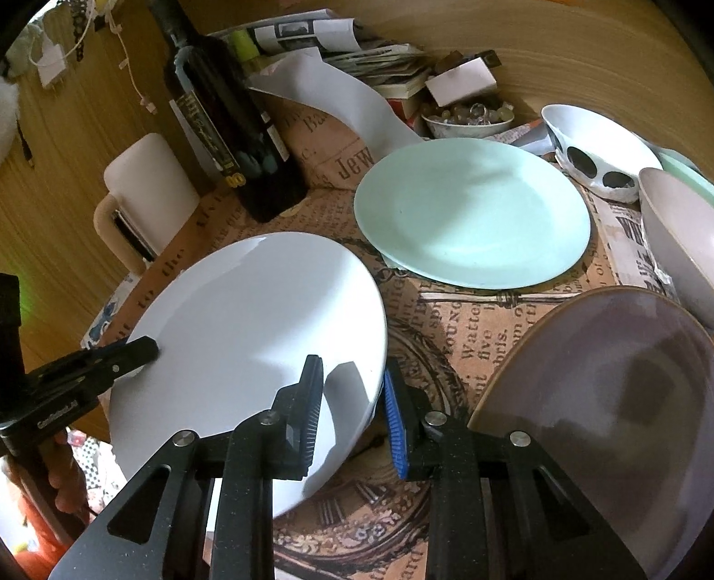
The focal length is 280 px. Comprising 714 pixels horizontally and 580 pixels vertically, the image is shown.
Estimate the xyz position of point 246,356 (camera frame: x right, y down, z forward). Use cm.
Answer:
(-7.0, 4.2, 16.6)

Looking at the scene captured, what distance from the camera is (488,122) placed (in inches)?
8.88

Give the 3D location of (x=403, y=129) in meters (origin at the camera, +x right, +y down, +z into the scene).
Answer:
(0.049, -0.165, 0.252)

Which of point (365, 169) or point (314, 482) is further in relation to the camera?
point (365, 169)

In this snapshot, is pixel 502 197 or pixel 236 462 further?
pixel 502 197

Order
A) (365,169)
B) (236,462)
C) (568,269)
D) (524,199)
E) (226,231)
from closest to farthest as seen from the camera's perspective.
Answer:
1. (236,462)
2. (568,269)
3. (524,199)
4. (365,169)
5. (226,231)

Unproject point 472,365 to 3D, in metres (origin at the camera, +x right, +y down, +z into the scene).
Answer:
(0.057, 0.037, 0.126)

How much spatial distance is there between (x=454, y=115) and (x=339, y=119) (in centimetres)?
12.1

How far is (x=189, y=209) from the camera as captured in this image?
10.04 inches

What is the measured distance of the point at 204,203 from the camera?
276 mm

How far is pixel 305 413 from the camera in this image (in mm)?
83

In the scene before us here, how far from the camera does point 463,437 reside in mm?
67

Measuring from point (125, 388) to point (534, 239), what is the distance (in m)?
0.312

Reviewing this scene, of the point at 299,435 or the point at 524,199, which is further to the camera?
the point at 524,199

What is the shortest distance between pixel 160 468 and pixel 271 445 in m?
0.035

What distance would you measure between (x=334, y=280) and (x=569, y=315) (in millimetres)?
125

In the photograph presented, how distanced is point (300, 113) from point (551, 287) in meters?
0.263

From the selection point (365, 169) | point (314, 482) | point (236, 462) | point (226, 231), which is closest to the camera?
point (236, 462)

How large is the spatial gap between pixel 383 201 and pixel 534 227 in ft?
0.392

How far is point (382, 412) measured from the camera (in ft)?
0.389

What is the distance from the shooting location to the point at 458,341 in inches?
5.46

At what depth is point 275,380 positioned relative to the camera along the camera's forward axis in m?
0.146

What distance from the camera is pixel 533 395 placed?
0.092 metres
